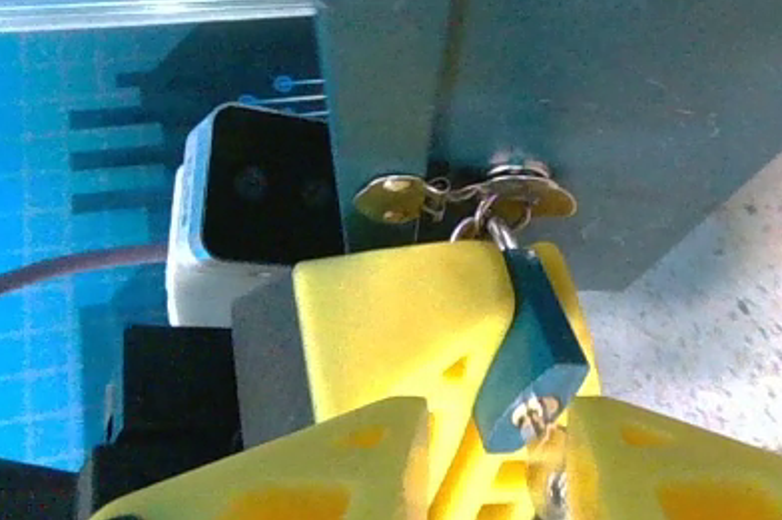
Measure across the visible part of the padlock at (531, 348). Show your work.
True size ≈ 3.1 cm
Opposite edges: (531, 250), (531, 443)
Size in pixels = 443 - 250 = 193 px
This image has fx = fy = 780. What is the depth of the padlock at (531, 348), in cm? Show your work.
Distance = focal length × true size / size in pixels = 780 × 3.1 / 193 = 12.5 cm
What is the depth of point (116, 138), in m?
0.776
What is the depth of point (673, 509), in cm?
7.0
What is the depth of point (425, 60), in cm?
10.1
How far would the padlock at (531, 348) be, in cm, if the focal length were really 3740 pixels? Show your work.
Distance = focal length × true size / size in pixels = 3740 × 3.1 / 193 = 60.1 cm
